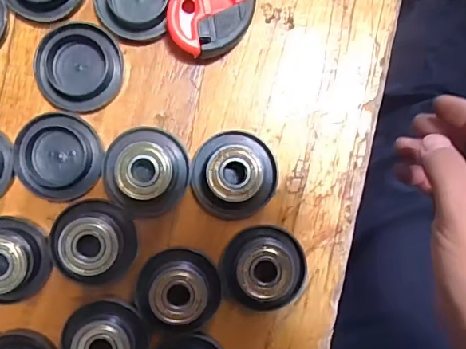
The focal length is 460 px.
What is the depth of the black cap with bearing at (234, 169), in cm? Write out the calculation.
Opposite edges: (234, 131), (234, 219)
Physical span ~ 3.4 cm
Span in pixels = 219 - 131 = 88 px
Distance from the camera = focal length * physical span / span in pixels = 460 * 3.4 / 88 = 17.8 cm
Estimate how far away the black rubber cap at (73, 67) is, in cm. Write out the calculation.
Opposite edges: (79, 22), (79, 113)
Physical span ~ 3.5 cm
Span in pixels = 113 - 22 = 91 px
Distance from the camera = focal length * physical span / span in pixels = 460 * 3.5 / 91 = 17.7 cm
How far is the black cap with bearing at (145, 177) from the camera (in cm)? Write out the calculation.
Opposite edges: (145, 127), (145, 217)
Physical span ~ 3.4 cm
Span in pixels = 217 - 127 = 90 px
Distance from the camera = focal length * physical span / span in pixels = 460 * 3.4 / 90 = 17.4 cm
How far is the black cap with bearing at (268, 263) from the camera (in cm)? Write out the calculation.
Opposite edges: (220, 267), (306, 267)
Physical span ~ 3.3 cm
Span in pixels = 306 - 220 = 86 px
Distance from the camera = focal length * physical span / span in pixels = 460 * 3.3 / 86 = 17.7 cm
